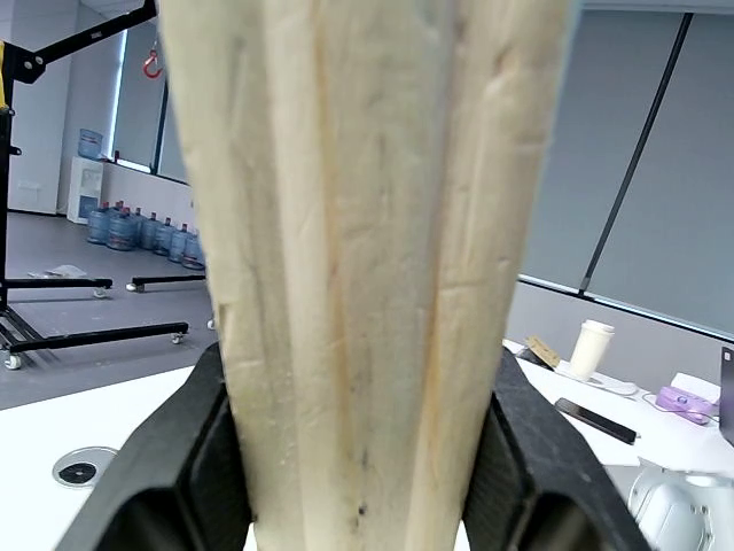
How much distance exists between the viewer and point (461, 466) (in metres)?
0.06

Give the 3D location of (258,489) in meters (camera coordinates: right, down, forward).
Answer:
(-0.020, 0.035, 0.065)

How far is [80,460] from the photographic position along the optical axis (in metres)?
0.34

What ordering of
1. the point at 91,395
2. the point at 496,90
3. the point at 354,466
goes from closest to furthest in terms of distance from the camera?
the point at 496,90, the point at 354,466, the point at 91,395

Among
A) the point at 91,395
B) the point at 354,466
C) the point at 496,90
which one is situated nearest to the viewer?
the point at 496,90

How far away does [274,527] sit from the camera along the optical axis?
69 millimetres

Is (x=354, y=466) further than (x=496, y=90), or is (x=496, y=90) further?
(x=354, y=466)

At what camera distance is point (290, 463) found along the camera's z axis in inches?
2.43

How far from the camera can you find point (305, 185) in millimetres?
45

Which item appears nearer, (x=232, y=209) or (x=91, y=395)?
(x=232, y=209)

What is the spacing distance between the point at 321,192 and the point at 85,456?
437 mm

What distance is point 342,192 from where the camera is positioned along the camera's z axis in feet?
0.15

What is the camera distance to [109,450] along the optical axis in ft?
1.18

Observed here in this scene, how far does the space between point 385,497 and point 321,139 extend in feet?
0.20

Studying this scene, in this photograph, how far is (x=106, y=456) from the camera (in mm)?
352

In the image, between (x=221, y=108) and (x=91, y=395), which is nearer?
(x=221, y=108)

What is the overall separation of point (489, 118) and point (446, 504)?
0.07 m

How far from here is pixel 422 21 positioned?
4.0 cm

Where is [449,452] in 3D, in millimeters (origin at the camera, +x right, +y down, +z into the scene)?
(14, 27, 61)

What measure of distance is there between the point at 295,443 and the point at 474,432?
31mm

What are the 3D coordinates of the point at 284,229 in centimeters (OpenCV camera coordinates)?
(-1.1, -1.0, 4.7)
